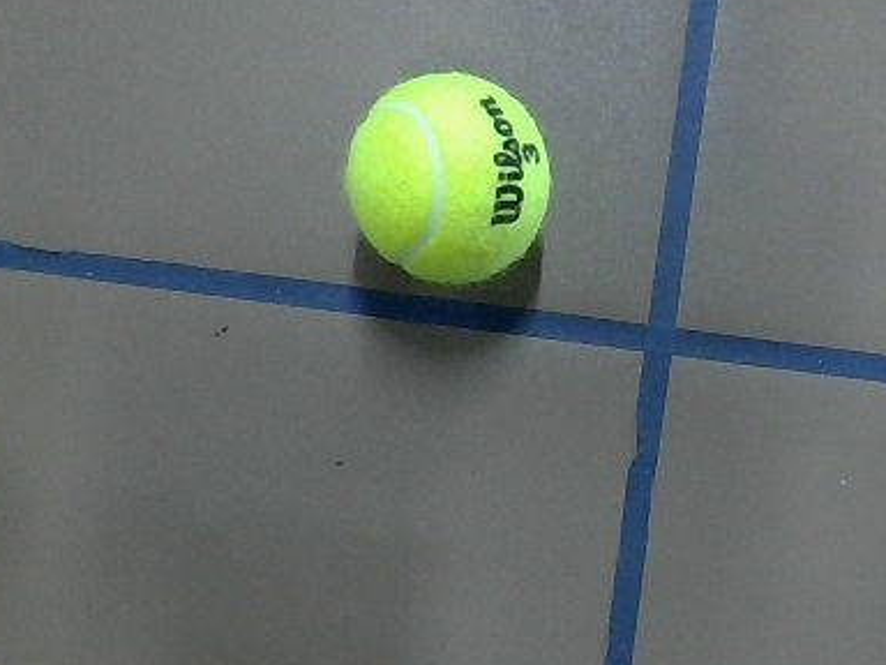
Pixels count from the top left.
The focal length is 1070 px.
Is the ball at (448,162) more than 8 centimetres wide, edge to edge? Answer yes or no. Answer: No.
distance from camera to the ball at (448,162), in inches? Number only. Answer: 12.9
